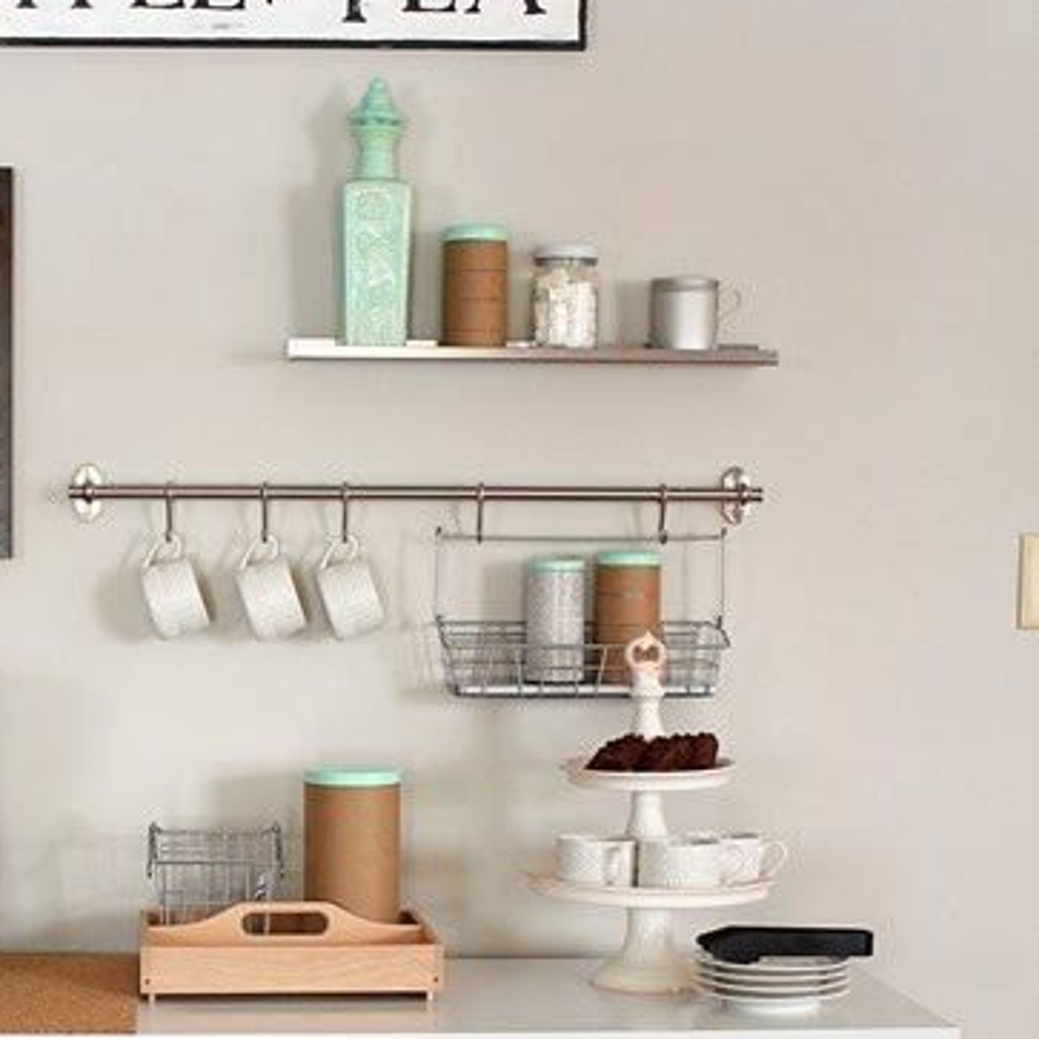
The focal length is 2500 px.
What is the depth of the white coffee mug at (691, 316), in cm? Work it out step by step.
Edges: (686, 275), (686, 356)
Real size ≈ 10.0 cm
Apparent size = 356 - 275 = 81 px
Depth = focal length * real size / apparent size = 2500 * 10.0 / 81 = 308.6 cm
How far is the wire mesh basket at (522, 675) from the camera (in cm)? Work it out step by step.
Edges: (438, 659), (723, 660)
Real size ≈ 36.3 cm
Apparent size = sqrt((723 - 438)^2 + (660 - 659)^2) = 285 px
Depth = focal length * real size / apparent size = 2500 * 36.3 / 285 = 318.4 cm
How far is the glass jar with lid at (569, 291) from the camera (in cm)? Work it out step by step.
Edges: (565, 244), (563, 351)
Real size ≈ 13.2 cm
Apparent size = sqrt((565 - 563)^2 + (351 - 244)^2) = 107 px
Depth = focal length * real size / apparent size = 2500 * 13.2 / 107 = 308.4 cm
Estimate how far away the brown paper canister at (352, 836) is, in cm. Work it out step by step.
Edges: (353, 767), (353, 916)
Real size ≈ 18.1 cm
Apparent size = 916 - 767 = 149 px
Depth = focal length * real size / apparent size = 2500 * 18.1 / 149 = 303.7 cm
